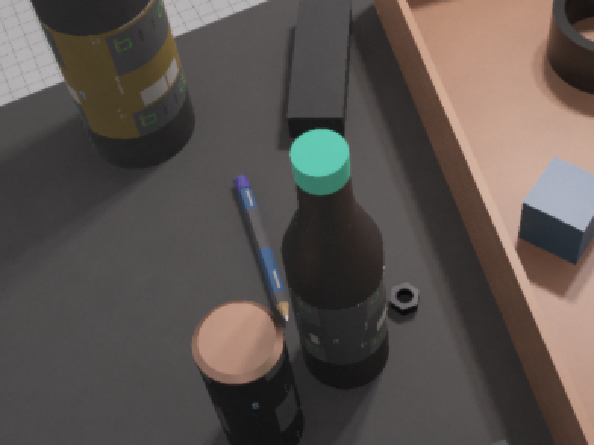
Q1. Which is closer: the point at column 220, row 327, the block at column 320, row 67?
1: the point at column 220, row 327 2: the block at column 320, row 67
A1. 1

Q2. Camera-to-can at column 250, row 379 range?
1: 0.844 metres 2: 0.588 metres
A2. 2

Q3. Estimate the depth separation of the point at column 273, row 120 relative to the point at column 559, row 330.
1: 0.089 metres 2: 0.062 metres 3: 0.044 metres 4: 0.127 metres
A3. 4

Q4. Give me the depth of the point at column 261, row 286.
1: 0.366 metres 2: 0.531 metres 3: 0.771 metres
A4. 3

